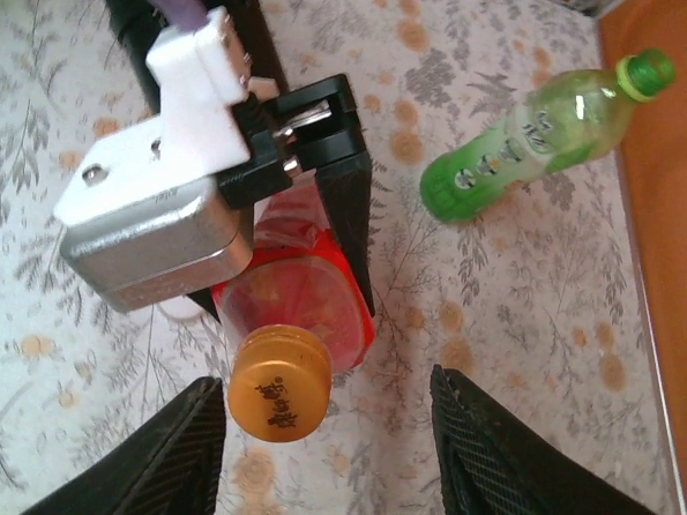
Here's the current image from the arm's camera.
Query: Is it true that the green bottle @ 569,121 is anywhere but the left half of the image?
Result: yes
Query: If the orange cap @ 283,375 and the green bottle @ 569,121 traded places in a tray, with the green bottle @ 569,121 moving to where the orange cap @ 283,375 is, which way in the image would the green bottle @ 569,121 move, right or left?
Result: left
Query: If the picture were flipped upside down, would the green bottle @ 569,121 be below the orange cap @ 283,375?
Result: yes
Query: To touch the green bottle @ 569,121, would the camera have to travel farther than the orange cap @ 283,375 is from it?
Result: yes
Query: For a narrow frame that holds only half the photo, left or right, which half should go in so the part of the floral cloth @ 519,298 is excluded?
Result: left
